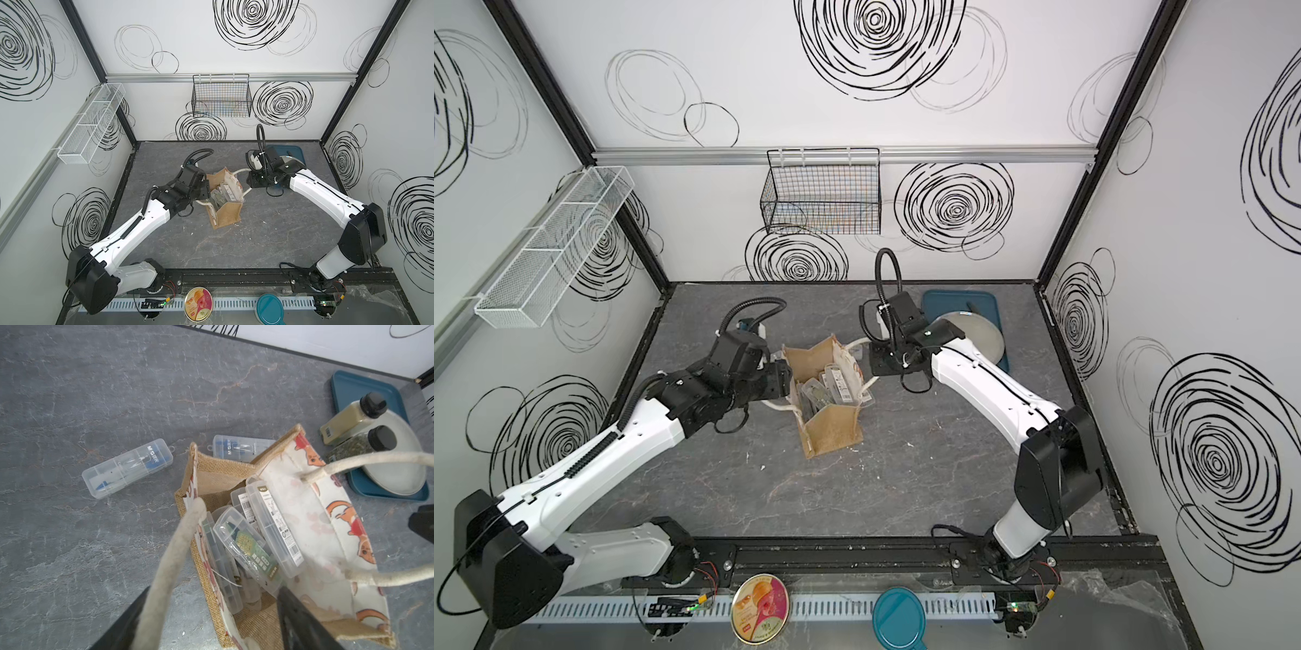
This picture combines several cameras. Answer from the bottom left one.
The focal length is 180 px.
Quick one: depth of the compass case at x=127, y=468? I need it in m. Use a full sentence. Looking through the camera, the compass case at x=127, y=468 is about 0.273 metres away.
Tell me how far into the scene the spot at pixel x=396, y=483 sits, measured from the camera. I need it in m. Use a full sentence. Along the camera's viewing axis, the spot at pixel x=396, y=483 is 0.398 metres out.
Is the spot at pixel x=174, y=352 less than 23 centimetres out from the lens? no
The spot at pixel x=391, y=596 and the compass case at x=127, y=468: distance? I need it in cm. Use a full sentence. The compass case at x=127, y=468 lies at a distance from the spot at pixel x=391, y=596 of about 51.4 centimetres.
